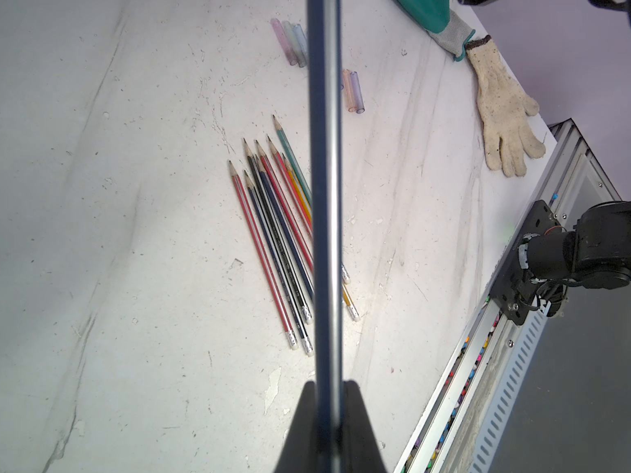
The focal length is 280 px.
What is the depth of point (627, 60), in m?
0.453
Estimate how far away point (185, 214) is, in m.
0.252
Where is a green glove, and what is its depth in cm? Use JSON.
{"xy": [436, 17], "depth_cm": 40.9}
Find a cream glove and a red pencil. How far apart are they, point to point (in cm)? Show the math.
Cream glove: at (504, 103), depth ≈ 45.6 cm
Red pencil: at (235, 176), depth ≈ 27.2 cm
Difference in the image plane ≈ 41.1 cm
Depth difference = 45.6 − 27.2 = 18.4 cm
Straight-line distance = √(difference in the image plane² + depth difference²) = √(41.1² + 18.4²) = 45.0 cm
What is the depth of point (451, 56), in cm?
42.9
